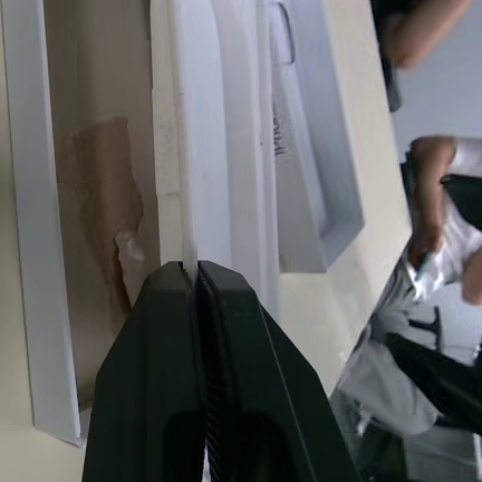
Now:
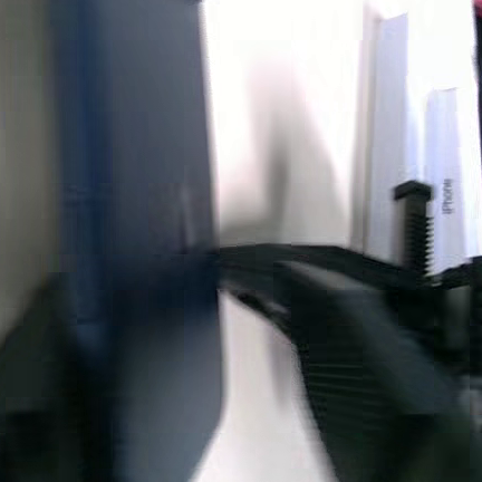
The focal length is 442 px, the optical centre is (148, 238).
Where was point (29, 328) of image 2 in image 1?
on the gripper
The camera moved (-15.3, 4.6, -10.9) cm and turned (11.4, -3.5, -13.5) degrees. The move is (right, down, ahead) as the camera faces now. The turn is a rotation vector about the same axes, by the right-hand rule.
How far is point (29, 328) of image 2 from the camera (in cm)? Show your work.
Same point in image 1: it moves with the camera, so can't triangulate
Depth by eye: about 7.7 cm
